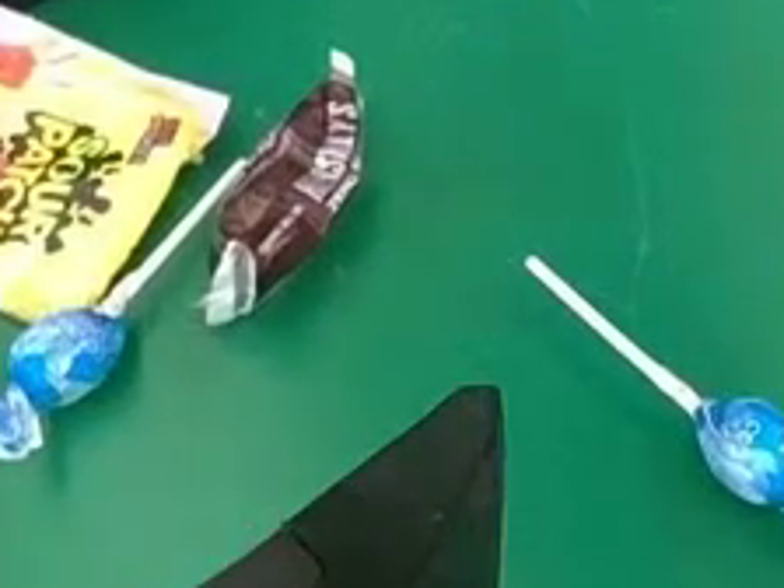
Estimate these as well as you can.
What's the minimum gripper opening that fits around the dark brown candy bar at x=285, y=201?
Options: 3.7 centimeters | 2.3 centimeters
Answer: 2.3 centimeters
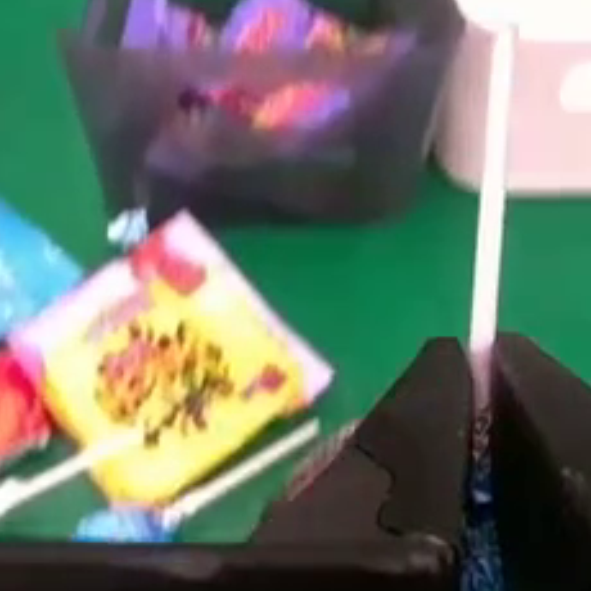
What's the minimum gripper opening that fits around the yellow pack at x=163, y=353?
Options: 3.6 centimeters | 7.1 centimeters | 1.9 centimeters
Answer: 7.1 centimeters
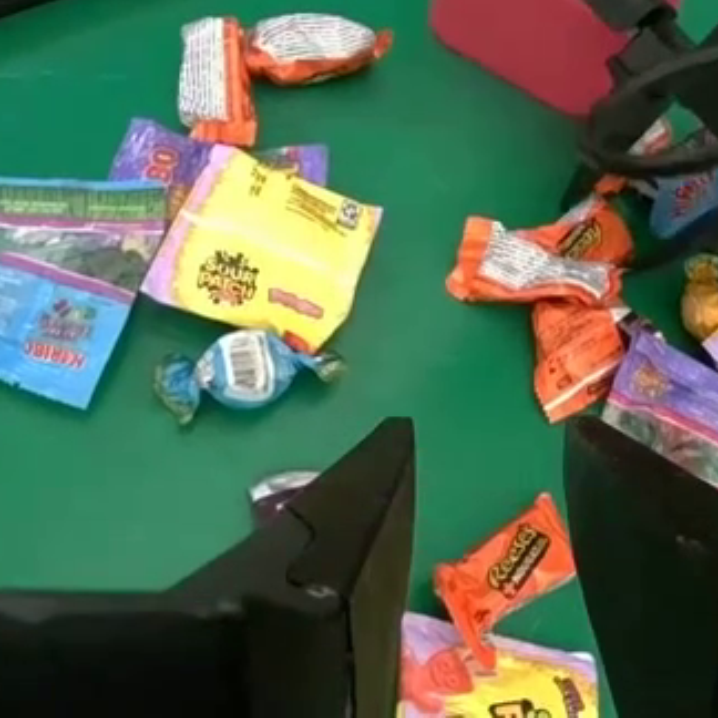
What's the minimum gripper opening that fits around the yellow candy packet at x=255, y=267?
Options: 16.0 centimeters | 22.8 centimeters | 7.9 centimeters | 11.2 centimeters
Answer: 7.9 centimeters
